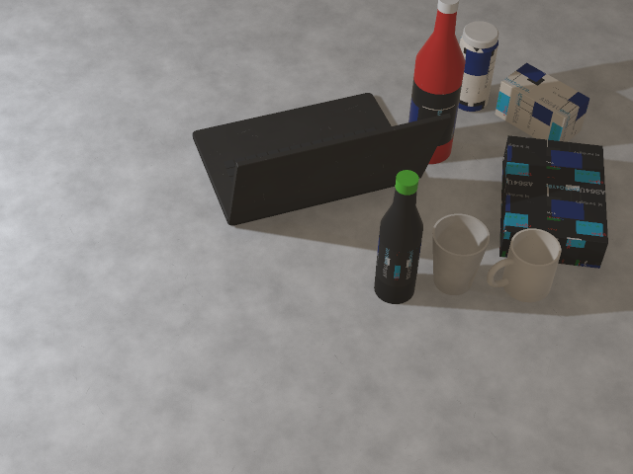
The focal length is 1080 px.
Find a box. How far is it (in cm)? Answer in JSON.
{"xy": [556, 197], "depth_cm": 164.1}
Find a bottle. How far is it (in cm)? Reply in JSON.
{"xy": [400, 243], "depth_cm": 147.0}
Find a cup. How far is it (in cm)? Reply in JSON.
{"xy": [461, 241], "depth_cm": 158.2}
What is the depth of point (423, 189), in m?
1.728
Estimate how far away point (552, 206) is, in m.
1.627
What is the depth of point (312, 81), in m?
1.900
